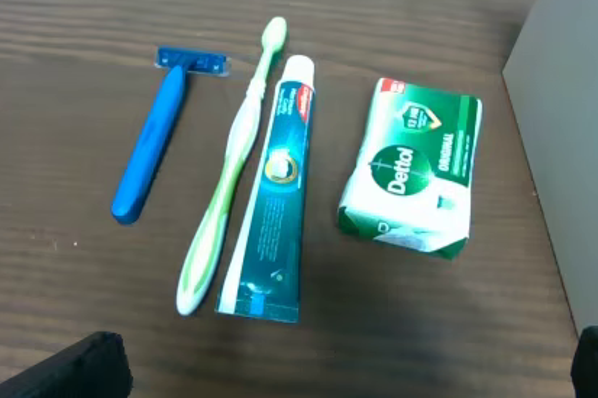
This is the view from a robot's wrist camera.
the soap at (404, 203), width
(1) 7.5 cm
(2) 5.2 cm
2
what depth is the green toothbrush at
(1) 20.2 cm
(2) 76.1 cm
(3) 48.9 cm
(4) 31.4 cm
1
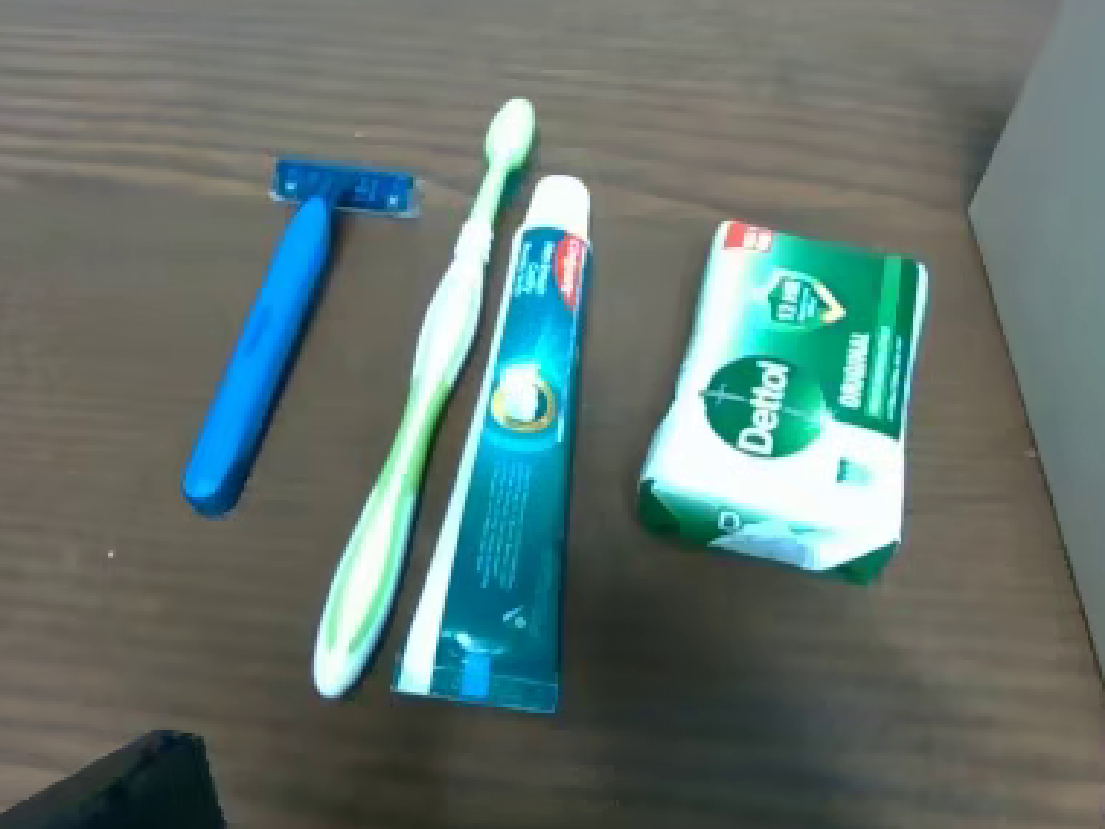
the green Dettol soap packet, width
(1) 5.1 cm
(2) 2.6 cm
1
what depth is the blue razor at
(1) 10.2 cm
(2) 16.7 cm
(3) 27.4 cm
3
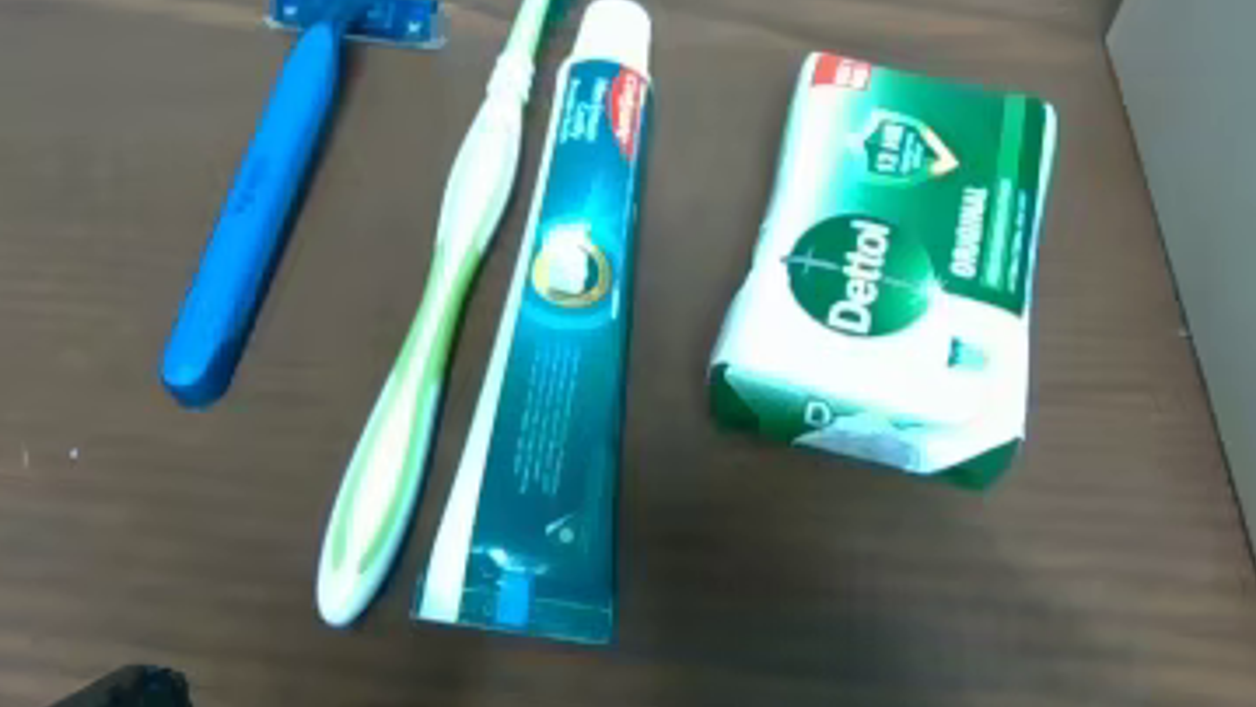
what depth is the green Dettol soap packet at
(1) 20.2 cm
(2) 30.1 cm
1
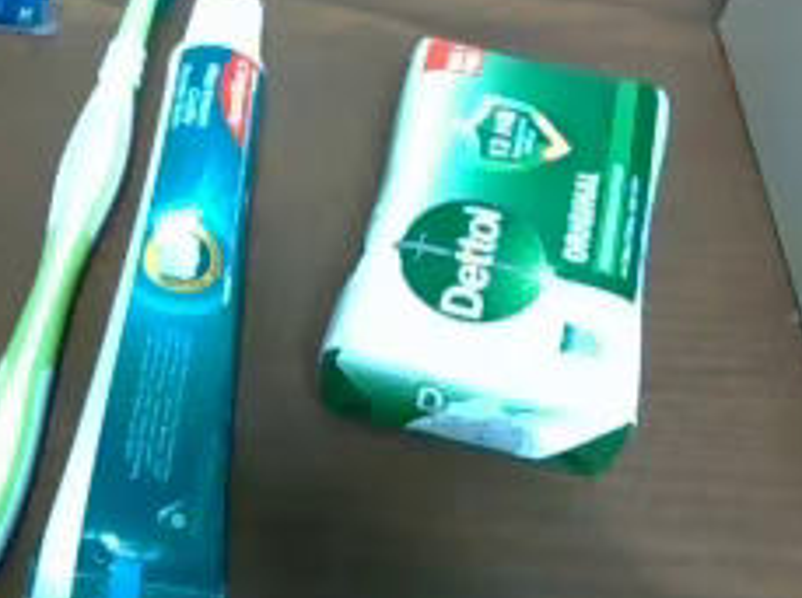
what depth is the soap at (481, 347) at
(1) 43.4 cm
(2) 20.2 cm
2
